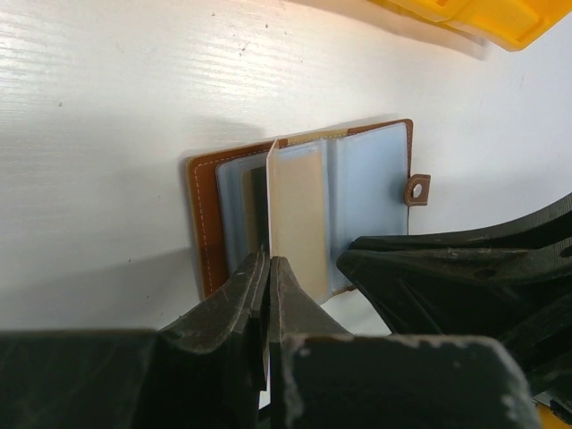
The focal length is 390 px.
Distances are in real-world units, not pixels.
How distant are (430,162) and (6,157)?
267mm

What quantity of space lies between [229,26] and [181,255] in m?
0.100

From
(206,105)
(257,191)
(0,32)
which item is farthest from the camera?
(257,191)

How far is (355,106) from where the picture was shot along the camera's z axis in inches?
8.97

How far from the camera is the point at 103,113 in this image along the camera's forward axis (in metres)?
0.137

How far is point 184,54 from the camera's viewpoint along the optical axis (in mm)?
153

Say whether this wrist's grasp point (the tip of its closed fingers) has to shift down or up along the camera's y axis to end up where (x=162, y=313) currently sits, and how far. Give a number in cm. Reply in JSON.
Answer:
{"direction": "down", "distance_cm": 2.5}

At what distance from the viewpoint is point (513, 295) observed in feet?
0.534

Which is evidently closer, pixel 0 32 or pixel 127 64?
pixel 0 32

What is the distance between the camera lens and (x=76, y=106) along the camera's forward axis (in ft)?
0.430

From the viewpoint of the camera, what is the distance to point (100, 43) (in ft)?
0.434

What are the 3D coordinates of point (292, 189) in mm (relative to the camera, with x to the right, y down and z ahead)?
(3, -12, 196)

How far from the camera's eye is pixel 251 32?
0.172 meters

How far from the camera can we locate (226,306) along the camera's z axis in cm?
9.1

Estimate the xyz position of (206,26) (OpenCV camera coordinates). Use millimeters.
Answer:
(-32, -76, 157)

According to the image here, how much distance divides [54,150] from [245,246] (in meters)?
0.090

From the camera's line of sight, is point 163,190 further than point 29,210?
Yes

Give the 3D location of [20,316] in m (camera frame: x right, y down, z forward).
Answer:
(-0.091, 0.035, 0.131)

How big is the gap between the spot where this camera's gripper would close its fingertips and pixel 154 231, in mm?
50

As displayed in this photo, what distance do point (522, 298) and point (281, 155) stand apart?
12.2cm

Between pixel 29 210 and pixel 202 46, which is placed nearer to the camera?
pixel 29 210

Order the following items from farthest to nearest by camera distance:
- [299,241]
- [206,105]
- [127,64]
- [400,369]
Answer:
[299,241] → [206,105] → [127,64] → [400,369]

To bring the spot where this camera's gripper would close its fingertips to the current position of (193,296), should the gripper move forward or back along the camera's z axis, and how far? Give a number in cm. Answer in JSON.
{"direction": "forward", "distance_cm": 2.8}

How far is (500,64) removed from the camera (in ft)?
1.145

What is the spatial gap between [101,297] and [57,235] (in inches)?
1.17

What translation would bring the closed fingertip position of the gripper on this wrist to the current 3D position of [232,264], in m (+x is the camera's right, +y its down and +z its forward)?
(-0.020, 0.006, 0.035)

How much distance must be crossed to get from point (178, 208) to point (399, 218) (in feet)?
0.523
